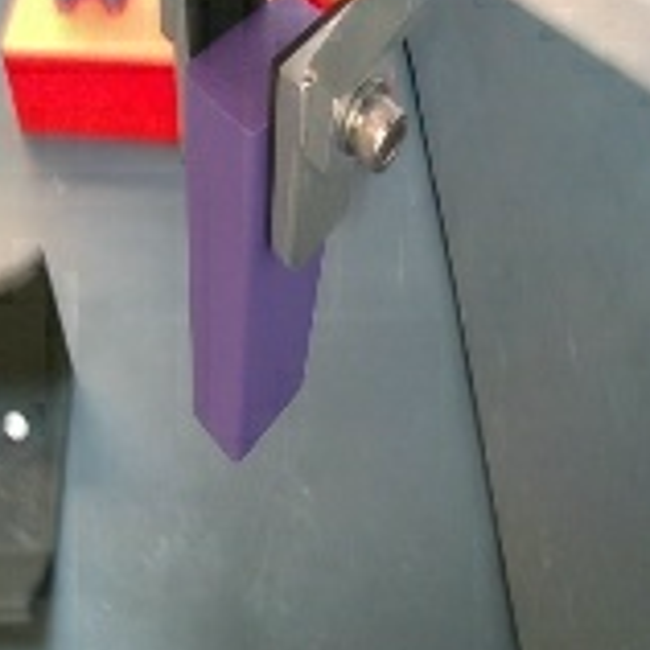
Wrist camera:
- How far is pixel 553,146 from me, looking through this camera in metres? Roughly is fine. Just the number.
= 0.36
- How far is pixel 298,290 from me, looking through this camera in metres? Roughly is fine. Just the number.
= 0.18
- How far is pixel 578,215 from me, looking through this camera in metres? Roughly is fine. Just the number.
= 0.33
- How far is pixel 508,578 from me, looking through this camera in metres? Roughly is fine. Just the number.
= 0.30
